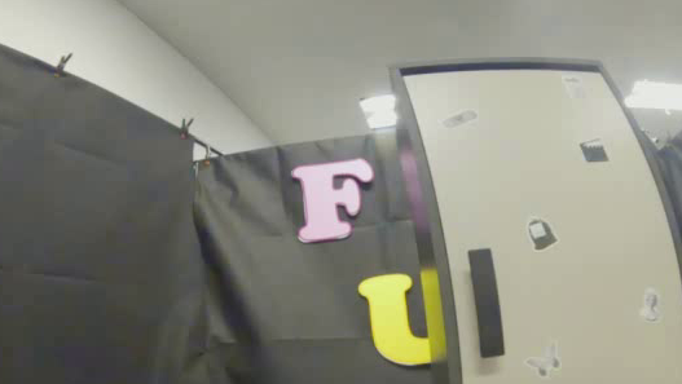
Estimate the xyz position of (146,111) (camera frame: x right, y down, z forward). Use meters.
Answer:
(-0.697, -0.379, 1.413)

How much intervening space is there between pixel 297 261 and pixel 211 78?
2385mm

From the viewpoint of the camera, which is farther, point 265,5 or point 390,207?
point 265,5

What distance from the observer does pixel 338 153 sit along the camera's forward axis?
162.9cm

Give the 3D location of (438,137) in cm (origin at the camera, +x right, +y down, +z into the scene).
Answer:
(14.7, -9.9, 61.9)

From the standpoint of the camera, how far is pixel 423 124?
634mm

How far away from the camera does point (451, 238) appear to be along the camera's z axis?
1.785ft

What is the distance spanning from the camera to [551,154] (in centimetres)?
58.1

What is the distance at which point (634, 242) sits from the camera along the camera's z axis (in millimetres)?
502

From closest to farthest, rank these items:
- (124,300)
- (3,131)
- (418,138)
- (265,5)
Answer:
(418,138) < (3,131) < (124,300) < (265,5)

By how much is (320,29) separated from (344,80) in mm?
687

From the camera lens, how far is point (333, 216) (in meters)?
1.468

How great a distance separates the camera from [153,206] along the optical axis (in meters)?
1.224

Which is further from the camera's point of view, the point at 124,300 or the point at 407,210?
the point at 407,210

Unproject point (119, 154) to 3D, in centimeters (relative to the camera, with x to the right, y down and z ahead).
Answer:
(-67.5, -17.0, 116.8)

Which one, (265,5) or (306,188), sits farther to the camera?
(265,5)

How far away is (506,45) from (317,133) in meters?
2.066

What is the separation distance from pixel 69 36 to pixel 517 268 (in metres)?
2.099

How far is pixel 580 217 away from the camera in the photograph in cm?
53.1

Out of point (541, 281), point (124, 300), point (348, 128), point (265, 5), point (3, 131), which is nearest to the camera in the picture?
point (541, 281)

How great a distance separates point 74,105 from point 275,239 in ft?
2.736

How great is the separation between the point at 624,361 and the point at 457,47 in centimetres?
297.6

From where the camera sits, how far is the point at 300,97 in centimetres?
352.1
